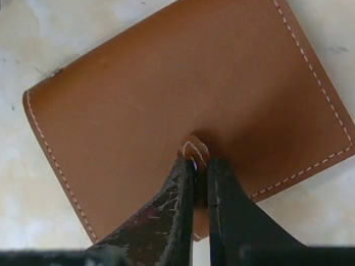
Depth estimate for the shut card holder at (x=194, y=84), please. 0.155 m
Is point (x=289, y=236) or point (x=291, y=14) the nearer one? Point (x=289, y=236)
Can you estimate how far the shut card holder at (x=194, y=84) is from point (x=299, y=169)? 0.047 m
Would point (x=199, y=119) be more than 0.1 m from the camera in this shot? Yes
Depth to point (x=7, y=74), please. 0.193 m
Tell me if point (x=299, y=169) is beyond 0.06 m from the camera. Yes
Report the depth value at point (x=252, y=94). 0.149 m
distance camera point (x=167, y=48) 0.156 m
